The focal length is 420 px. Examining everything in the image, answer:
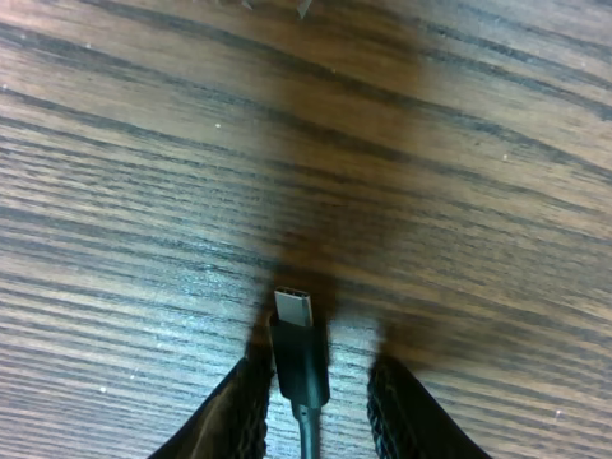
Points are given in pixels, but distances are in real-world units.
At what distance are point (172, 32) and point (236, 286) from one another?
50 mm

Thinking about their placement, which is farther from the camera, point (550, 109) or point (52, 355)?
point (52, 355)

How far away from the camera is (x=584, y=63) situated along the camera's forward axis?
0.222 ft

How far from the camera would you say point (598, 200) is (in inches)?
3.01

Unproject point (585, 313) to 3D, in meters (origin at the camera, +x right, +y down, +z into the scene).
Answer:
(0.061, 0.018, 0.086)

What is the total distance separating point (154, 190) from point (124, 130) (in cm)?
1.2

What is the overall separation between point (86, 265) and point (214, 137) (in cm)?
4.1

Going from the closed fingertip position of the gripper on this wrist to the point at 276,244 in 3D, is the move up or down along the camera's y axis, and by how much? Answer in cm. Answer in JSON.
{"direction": "up", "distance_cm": 3.1}

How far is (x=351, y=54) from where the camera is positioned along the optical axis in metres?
0.07

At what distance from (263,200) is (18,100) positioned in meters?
0.05

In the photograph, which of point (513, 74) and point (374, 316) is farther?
point (374, 316)

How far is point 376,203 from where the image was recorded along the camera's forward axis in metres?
0.08

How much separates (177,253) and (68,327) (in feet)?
0.11

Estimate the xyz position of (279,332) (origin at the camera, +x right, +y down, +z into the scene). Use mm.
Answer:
(-5, 21, 87)

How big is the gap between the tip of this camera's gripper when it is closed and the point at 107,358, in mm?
53

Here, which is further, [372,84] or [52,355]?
[52,355]

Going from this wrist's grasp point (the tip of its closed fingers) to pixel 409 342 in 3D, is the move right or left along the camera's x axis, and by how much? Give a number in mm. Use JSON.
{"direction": "right", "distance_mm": 18}

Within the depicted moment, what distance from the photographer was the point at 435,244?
8.3 centimetres

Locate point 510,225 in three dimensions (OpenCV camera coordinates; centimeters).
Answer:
(4.1, -0.1, 8.0)

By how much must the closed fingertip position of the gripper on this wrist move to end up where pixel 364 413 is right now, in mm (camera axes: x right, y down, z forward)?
(9, 11, 7)

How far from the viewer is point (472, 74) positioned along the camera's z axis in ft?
0.23

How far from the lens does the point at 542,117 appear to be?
0.235ft

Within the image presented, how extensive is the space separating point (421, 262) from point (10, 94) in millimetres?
84

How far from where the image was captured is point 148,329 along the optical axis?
96mm

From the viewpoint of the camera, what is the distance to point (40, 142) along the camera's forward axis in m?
0.08
